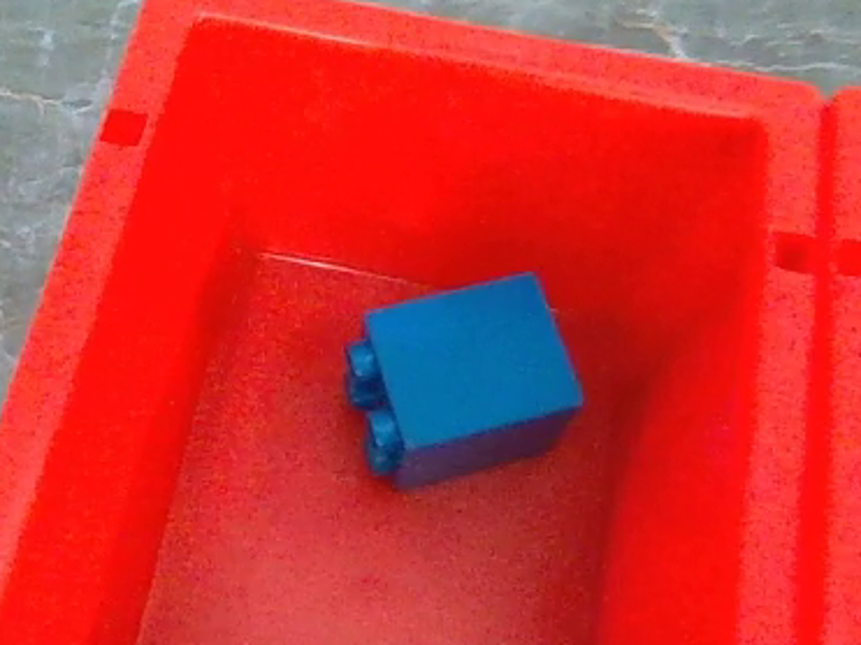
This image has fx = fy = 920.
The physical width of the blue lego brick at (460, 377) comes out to 4.8 centimeters.
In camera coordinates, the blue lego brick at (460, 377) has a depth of 18.6 centimeters.
